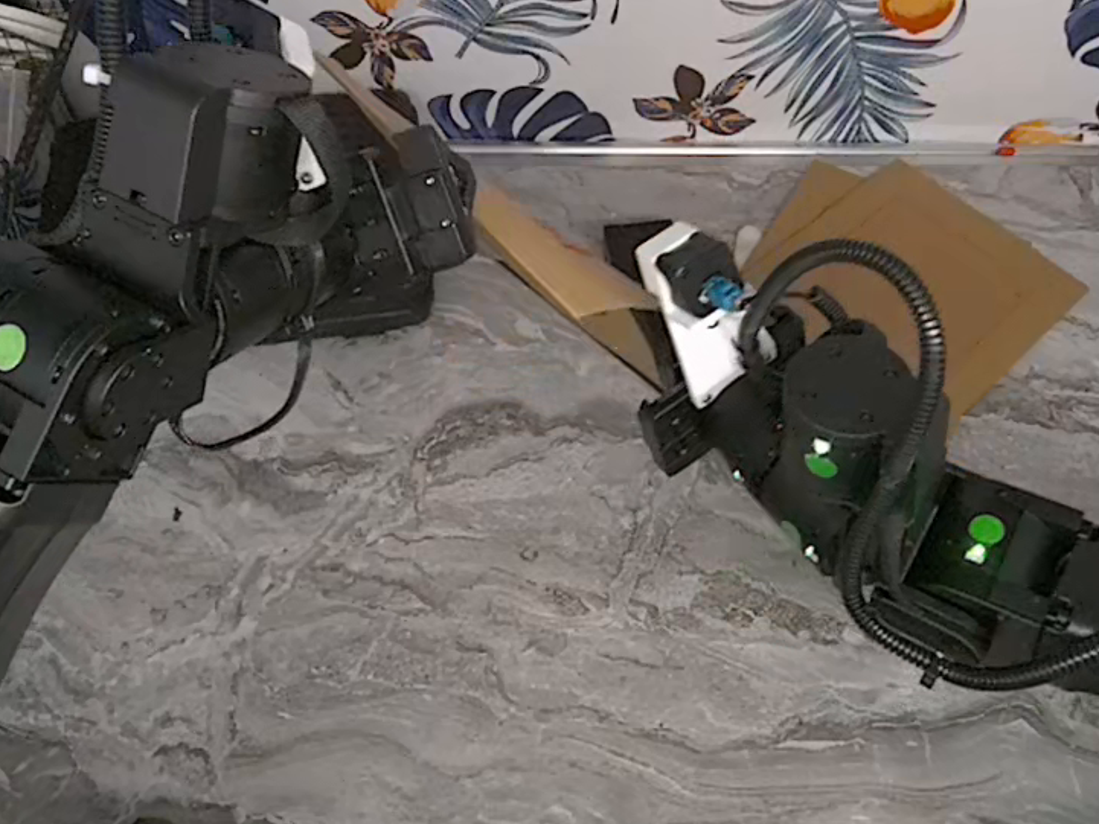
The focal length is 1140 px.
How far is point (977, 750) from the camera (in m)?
0.855
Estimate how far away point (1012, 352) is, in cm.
107.5
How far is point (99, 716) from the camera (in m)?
0.869
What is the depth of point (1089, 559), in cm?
51.4
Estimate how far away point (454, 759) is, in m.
0.850
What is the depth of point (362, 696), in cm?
87.6
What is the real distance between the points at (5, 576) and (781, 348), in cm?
38.5
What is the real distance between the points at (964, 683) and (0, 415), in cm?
41.0
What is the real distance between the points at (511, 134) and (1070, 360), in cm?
62.2
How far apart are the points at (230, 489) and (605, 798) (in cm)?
40.8
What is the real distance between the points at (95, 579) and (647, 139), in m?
0.714
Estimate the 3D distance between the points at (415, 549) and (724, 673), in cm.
27.2
